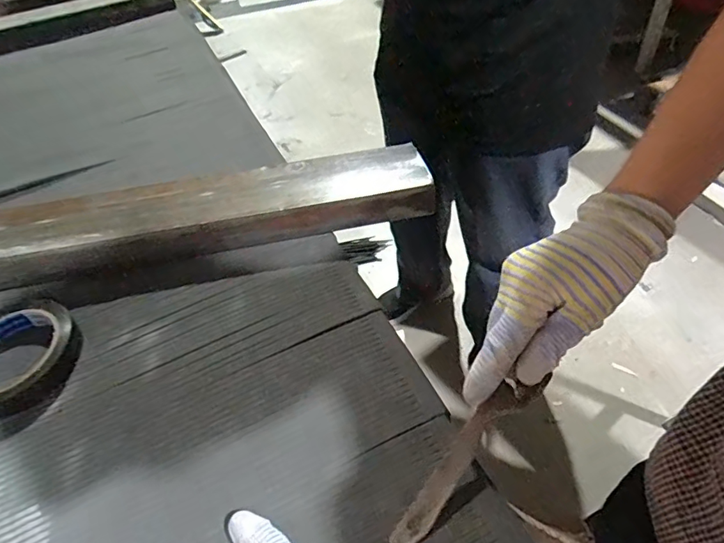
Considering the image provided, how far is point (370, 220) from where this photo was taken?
0.49m

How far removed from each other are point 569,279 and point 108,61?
814 millimetres

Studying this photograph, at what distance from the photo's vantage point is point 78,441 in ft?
1.24

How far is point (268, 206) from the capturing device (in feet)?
1.57

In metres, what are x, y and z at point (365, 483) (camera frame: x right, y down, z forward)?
(0.003, 0.143, 0.333)

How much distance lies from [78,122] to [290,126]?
1.82 meters

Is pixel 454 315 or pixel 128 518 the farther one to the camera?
pixel 454 315

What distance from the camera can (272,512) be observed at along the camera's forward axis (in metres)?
0.33

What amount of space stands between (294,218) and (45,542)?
0.31m

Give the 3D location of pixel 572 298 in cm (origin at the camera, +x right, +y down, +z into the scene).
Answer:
(13.7, 1.7, 31.7)

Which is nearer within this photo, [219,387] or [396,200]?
[219,387]

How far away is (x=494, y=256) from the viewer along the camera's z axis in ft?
3.43

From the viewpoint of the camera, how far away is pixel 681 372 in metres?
1.58

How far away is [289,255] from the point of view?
0.49 meters

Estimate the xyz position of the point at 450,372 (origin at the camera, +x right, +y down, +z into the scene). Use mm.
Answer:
(260, 296, 1444)

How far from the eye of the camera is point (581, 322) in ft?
1.05

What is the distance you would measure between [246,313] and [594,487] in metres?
1.09

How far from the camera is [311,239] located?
0.50 meters

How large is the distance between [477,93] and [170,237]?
52.6cm

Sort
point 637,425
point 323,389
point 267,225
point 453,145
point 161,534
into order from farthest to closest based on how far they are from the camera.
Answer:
point 637,425, point 453,145, point 267,225, point 323,389, point 161,534

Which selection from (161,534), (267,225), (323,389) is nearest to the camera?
(161,534)

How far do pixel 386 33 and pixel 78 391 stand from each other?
29.05 inches

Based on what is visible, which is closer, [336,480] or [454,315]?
[336,480]
